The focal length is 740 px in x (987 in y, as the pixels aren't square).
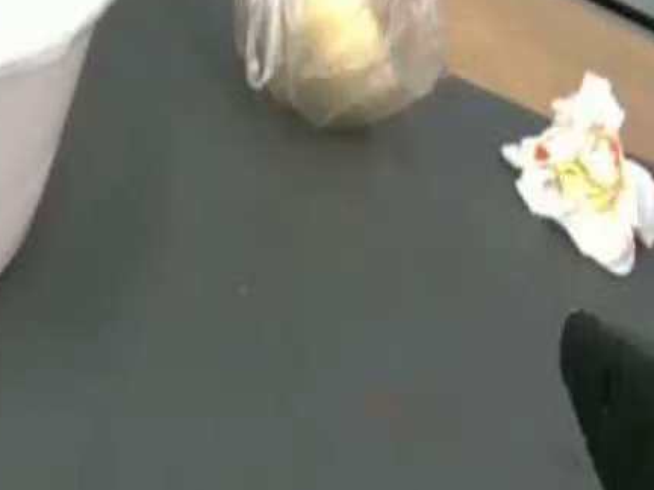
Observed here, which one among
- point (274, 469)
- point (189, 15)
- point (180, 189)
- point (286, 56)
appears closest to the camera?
point (274, 469)

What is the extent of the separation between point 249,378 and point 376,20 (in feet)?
0.544

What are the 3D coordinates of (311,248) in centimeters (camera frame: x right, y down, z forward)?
(-0.8, 0.2, 33.6)

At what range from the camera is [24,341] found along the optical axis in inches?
9.25

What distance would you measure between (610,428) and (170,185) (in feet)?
0.768

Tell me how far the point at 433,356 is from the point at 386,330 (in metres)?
0.022

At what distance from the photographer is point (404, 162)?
1.395 ft

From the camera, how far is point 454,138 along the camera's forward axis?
0.473m

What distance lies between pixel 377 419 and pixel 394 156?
0.166 metres

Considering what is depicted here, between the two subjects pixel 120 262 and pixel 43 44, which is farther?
pixel 120 262

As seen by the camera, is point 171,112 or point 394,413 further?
point 171,112

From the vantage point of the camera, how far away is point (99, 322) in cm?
25.4

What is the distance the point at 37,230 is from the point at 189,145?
0.313ft

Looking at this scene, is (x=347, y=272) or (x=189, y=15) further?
(x=189, y=15)

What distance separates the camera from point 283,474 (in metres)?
0.248

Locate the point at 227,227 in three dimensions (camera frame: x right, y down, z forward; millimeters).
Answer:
(-44, -5, 320)

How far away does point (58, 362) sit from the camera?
0.235 m

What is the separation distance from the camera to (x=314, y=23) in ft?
1.196

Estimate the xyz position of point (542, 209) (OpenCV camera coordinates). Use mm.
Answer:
(121, -14, 449)

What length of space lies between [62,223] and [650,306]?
31.9cm

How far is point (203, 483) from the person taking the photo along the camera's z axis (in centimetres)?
23.1

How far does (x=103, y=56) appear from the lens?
1.205 ft

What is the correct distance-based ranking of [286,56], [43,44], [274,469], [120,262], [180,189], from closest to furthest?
[43,44] < [274,469] < [120,262] < [180,189] < [286,56]
